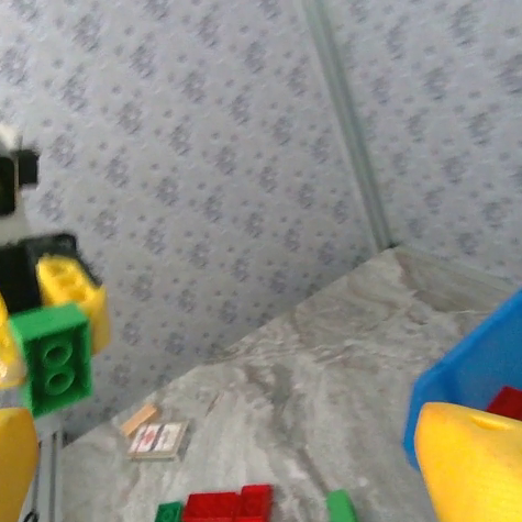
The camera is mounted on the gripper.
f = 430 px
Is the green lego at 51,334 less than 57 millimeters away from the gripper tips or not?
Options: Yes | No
No
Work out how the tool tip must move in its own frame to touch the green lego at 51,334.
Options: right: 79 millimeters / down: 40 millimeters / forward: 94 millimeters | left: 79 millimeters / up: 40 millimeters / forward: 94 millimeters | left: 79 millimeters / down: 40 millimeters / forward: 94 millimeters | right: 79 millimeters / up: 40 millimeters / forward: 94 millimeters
left: 79 millimeters / down: 40 millimeters / forward: 94 millimeters
